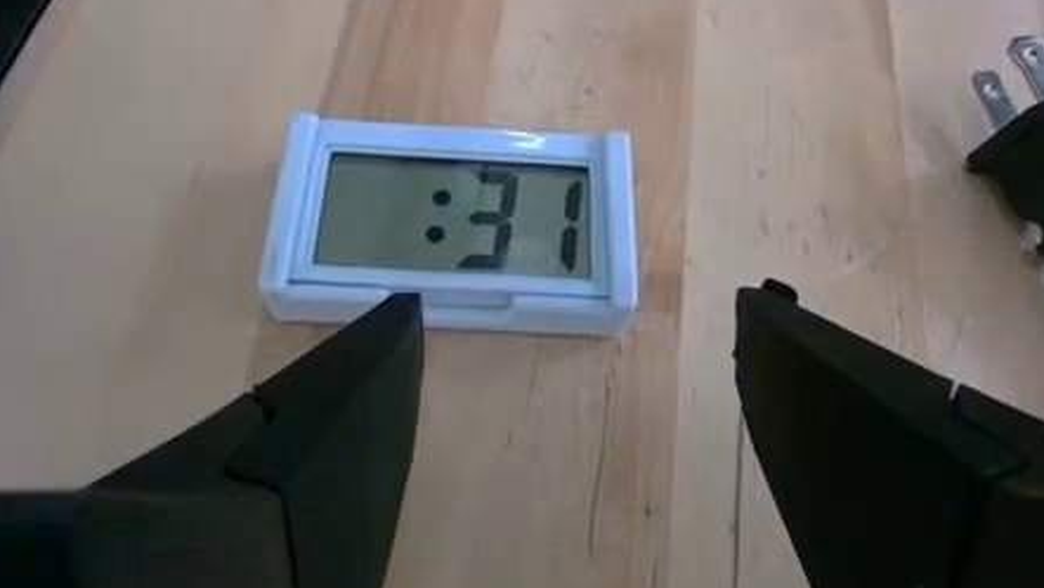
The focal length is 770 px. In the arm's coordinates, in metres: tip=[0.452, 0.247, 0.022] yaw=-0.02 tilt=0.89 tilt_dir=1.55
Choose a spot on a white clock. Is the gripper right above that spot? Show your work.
White clock: at (452, 225)
Where the gripper would land: (583, 396)
Error right in the image ≈ -0.024 m
Error up in the image ≈ 0.027 m
Image right, in the arm's axes = (cos(yaw), sin(yaw)) = (cos(-0.02), sin(-0.02)) = (1.000, -0.020)
Image up, in the arm's axes = (-sin(yaw), cos(yaw)) = (0.020, 1.000)
Move = error right × image right + error up × image up = -0.024 × (1.000, -0.020) + 0.027 × (0.020, 1.000) = (-0.023, 0.027) m
Goal = tip + move = (0.452, 0.247) + (-0.023, 0.027) = (0.429, 0.274) m
Distance to move = √((-0.023)² + 0.027²) = 0.035 m
Lined up (within 0.02 m)? 0.035 ≥ 0.02, so no
